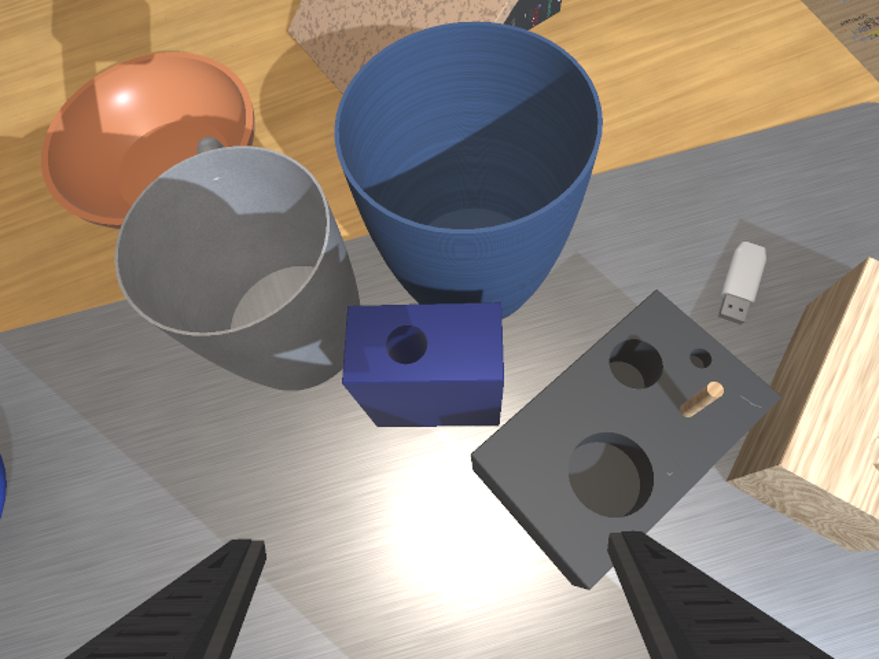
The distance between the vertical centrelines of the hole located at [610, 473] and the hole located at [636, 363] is 0.048 m.
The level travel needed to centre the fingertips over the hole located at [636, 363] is 0.106 m.
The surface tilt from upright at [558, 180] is 6°.
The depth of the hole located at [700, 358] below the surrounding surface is 0.009 m.
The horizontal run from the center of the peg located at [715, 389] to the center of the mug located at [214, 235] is 0.192 m.
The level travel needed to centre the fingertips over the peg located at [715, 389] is 0.108 m.
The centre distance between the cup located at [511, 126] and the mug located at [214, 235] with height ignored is 0.102 m.
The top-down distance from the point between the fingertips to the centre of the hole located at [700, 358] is 0.128 m.
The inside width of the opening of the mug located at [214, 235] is 0.082 m.
